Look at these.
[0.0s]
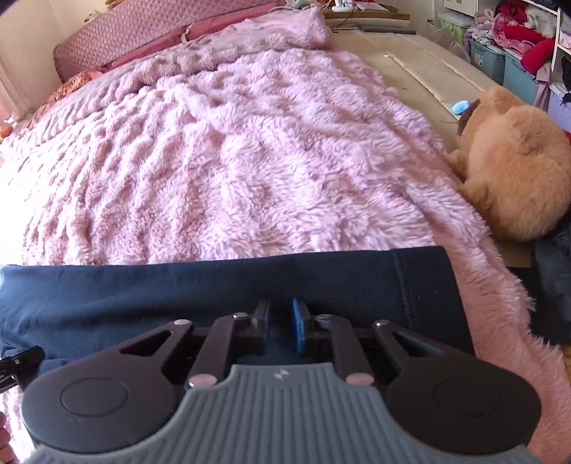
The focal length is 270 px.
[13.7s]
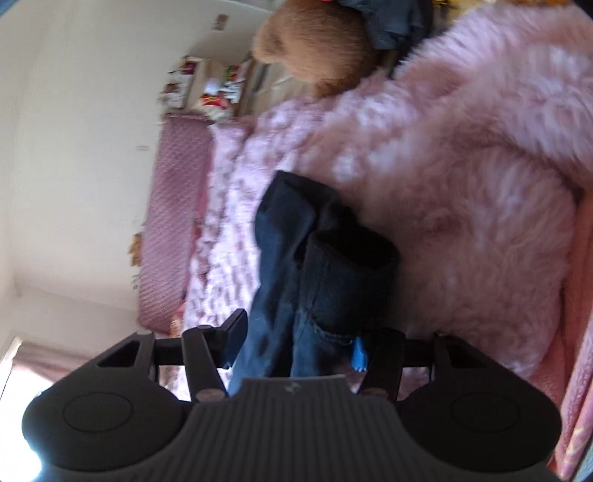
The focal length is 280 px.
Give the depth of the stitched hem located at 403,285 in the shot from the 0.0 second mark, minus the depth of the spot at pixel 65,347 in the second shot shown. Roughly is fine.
-157 cm
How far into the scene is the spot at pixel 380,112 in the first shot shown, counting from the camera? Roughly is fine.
31 cm
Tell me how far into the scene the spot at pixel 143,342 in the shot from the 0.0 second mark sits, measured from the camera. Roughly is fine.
7 cm
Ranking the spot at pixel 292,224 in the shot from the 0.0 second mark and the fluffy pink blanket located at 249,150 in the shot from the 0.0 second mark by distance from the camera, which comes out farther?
The fluffy pink blanket located at 249,150 in the shot from the 0.0 second mark
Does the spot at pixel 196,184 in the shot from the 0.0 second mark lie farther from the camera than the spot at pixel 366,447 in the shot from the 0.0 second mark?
Yep
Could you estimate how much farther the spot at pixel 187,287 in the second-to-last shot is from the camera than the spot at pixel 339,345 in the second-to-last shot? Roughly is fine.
10 cm
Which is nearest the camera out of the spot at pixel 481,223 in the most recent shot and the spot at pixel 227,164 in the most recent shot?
The spot at pixel 481,223 in the most recent shot
